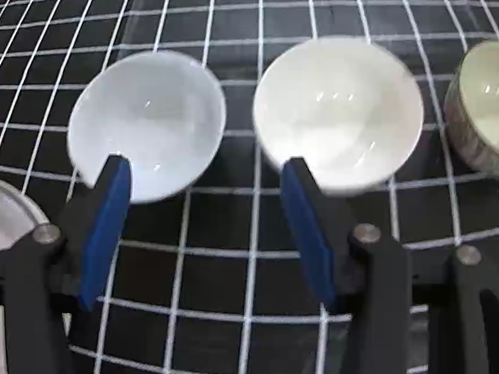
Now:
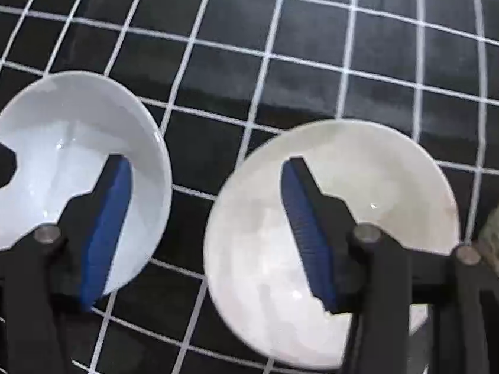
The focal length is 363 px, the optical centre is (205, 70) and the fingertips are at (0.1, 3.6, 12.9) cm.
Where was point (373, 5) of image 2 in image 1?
[324, 0]
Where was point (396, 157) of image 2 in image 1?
[361, 60]
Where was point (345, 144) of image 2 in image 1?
[325, 61]
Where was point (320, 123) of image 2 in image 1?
[305, 47]
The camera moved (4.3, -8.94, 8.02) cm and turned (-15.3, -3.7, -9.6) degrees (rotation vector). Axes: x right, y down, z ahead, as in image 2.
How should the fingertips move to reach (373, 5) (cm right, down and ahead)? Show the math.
Match in image 1: (324, 0)
Lens distortion: noticeable, but triangulation still works here
With the camera's turn undone = (324, 0) rotated by (15.3, 3.7, 9.6) degrees = (382, -85)
Shift in y = -85 − 5 = -90 px
Pixels from centre = -85 − 70 = -155 px
Depth = (focal length × move down − pixels from centre × move ahead) ÷ shift = (363 × (-8.94) − (-155) × 8.02) ÷ (-90) = (-3245.22 − (-1243.1)) ÷ (-90) = -2002.12 ÷ (-90) = 22.2 cm
Right of the camera ≈ 11.2 cm
Down from the camera ≈ -4.4 cm
From the fingertips = (right, down, depth) − fingertips = (11.2, -4.4, 22.2) − (0.1, 3.6, 12.9) = (11.1, -8.0, 9.3) cm
Between the fingers? no
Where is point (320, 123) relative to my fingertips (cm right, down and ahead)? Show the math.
Match in image 1: (305, 47)
Lens distortion: small
With the camera's turn undone = (305, 47) rotated by (15.3, 3.7, 9.6) degrees = (347, -35)
Shift in y = -35 − 123 = -158 px
Pixels from centre = -35 − 70 = -105 px
Depth = (focal length × move down − pixels from centre × move ahead) ÷ shift = (363 × (-8.94) − (-105) × 8.02) ÷ (-158) = (-3245.22 − (-842.1)) ÷ (-158) = -2403.12 ÷ (-158) = 15.2 cm
Right of the camera ≈ 5.1 cm
Down from the camera ≈ 2.3 cm
From the fingertips = (right, down, depth) − fingertips = (5.1, 2.3, 15.2) − (0.1, 3.6, 12.9) = (5.0, -1.3, 2.3) cm
Between the fingers? no
